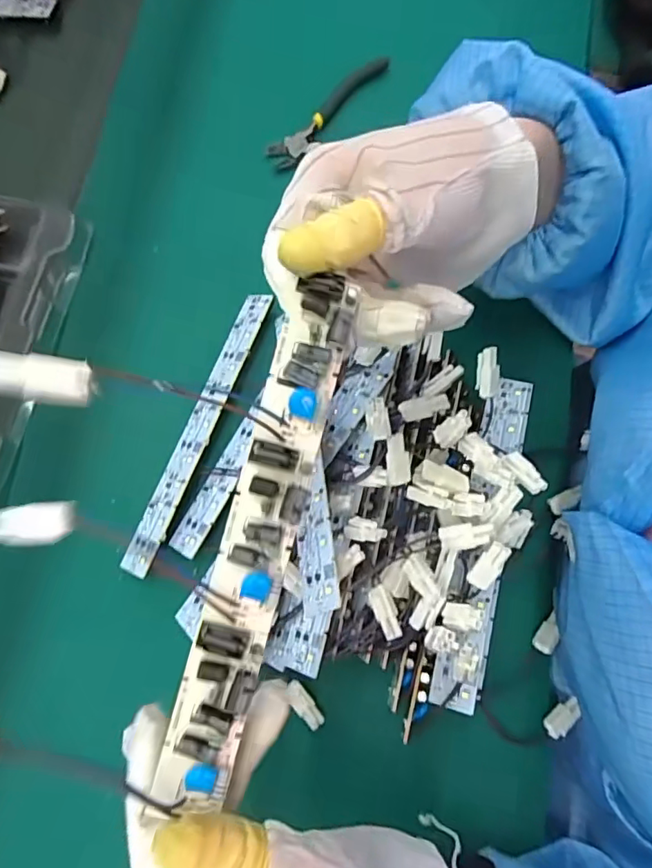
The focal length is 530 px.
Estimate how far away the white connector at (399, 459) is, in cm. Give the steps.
Edge pixels: (396, 433), (399, 486)
Physical span ≈ 2.7 cm
Span in pixels = √((399 − 396)² + (486 − 433)²) = 53 px
Depth = focal length × physical span / span in pixels = 530 × 2.7 / 53 = 27.0 cm
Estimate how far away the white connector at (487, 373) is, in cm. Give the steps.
Edge pixels: (489, 346), (487, 400)
Physical span ≈ 2.8 cm
Span in pixels = √((489 − 487)² + (400 − 346)²) = 54 px
Depth = focal length × physical span / span in pixels = 530 × 2.8 / 54 = 27.5 cm
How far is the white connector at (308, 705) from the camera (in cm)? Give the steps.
Edge pixels: (287, 683), (321, 726)
Physical span ≈ 3.0 cm
Span in pixels = √((321 − 287)² + (726 − 683)²) = 55 px
Depth = focal length × physical span / span in pixels = 530 × 3.0 / 55 = 28.9 cm
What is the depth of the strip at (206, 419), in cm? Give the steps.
Edge pixels: (263, 295), (130, 574)
Physical span ≈ 19.4 cm
Span in pixels = √((263 − 130)² + (574 − 295)²) = 309 px
Depth = focal length × physical span / span in pixels = 530 × 19.4 / 309 = 33.3 cm
